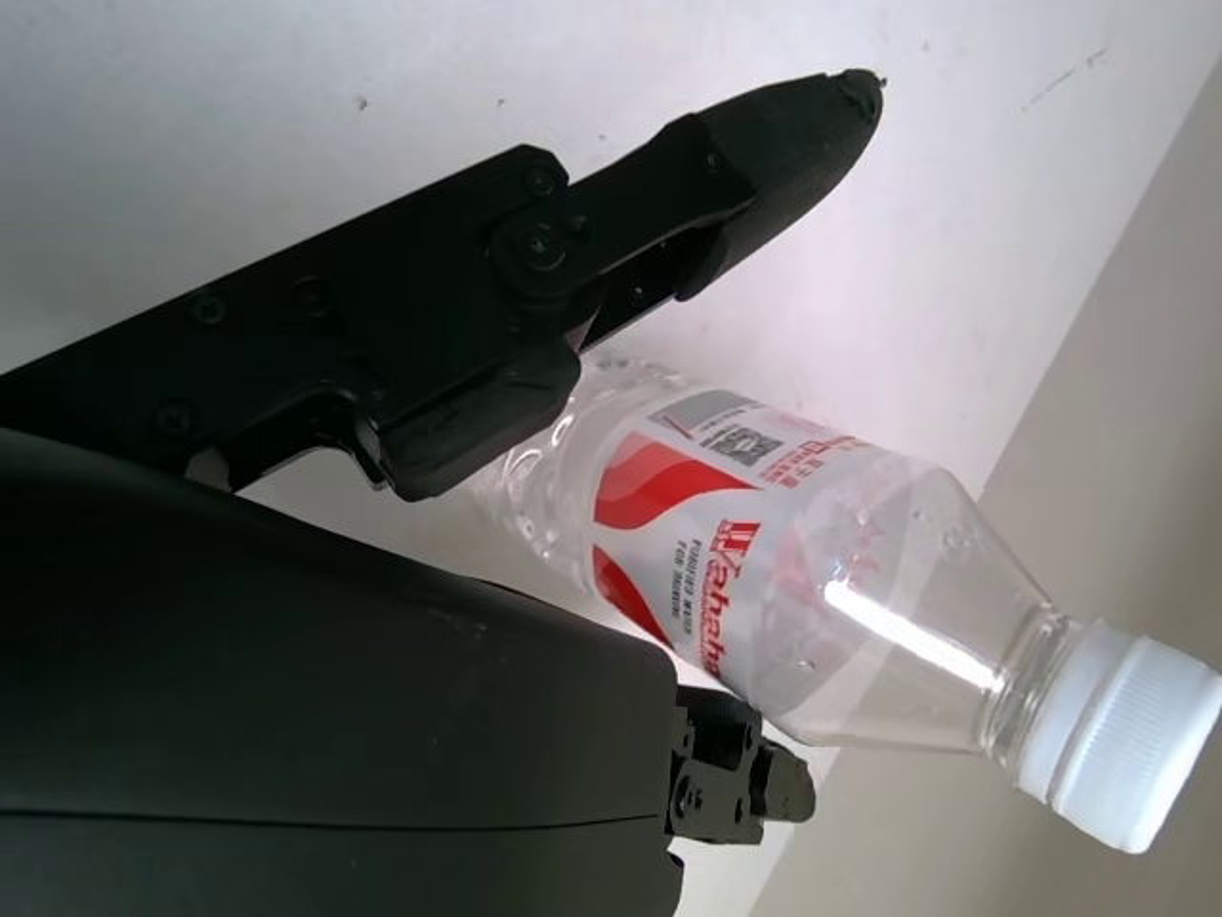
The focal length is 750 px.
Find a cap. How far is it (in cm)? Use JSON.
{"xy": [1131, 705], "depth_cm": 11.3}
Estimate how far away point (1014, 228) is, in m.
0.431
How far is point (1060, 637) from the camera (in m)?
0.124
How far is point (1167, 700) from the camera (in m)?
0.112
